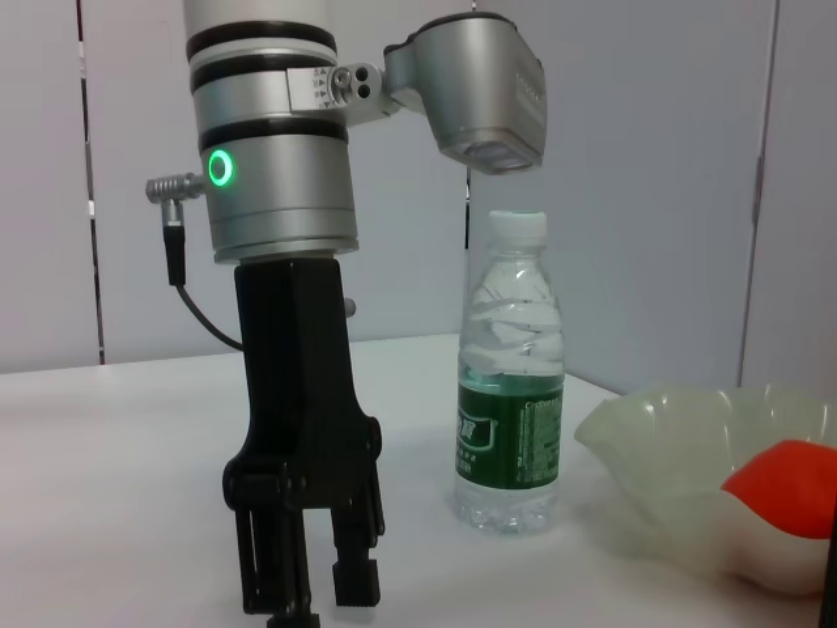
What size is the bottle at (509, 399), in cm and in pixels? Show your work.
True size ~ 17.7 cm
Endpoints: (505, 533), (516, 212)
Apparent size = sqrt((516 - 505)**2 + (533 - 212)**2) = 321 px
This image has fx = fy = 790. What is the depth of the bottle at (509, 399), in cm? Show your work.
Distance from the camera = focal length * true size / apparent size = 790 * 17.7 / 321 = 43.6 cm
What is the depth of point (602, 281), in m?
0.726
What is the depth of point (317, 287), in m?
0.296
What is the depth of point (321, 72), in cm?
28.8
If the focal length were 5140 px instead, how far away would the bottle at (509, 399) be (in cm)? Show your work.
Distance from the camera = focal length * true size / apparent size = 5140 * 17.7 / 321 = 283.4 cm
